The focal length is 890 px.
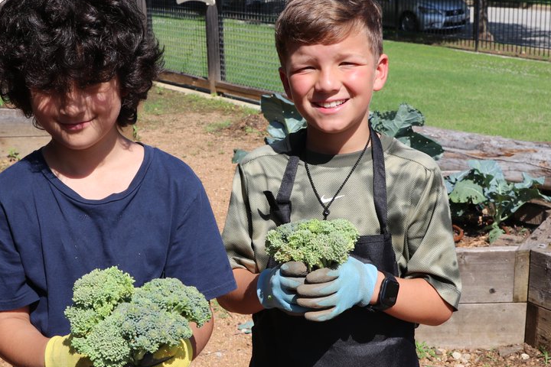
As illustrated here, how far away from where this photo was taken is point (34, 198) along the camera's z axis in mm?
2109

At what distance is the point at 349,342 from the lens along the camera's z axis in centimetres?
236

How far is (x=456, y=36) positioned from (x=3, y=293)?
20655mm

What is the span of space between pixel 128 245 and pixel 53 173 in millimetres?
262

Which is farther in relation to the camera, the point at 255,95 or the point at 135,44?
the point at 255,95

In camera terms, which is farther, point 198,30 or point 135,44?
point 198,30

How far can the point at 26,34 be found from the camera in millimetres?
2093

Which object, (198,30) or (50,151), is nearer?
(50,151)

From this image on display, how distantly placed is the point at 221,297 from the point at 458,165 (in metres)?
3.69

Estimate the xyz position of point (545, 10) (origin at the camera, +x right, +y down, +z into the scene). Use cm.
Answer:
(806, -519, 2738)

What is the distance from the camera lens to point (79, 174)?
7.18 feet

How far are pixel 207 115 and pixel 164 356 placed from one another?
29.4 ft

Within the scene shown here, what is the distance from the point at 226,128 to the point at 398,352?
768 centimetres

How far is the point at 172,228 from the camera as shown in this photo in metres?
2.18

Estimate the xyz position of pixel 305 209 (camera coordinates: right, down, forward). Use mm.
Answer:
(80, 69, 2385)

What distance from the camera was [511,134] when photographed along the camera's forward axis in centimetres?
1038

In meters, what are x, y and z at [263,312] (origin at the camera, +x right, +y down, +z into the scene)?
(-0.03, 0.36, 2.49)

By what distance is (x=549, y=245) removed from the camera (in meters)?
4.75

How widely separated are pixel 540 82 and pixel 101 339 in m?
14.3

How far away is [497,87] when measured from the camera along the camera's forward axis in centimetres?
1455

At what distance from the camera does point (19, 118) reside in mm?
8736
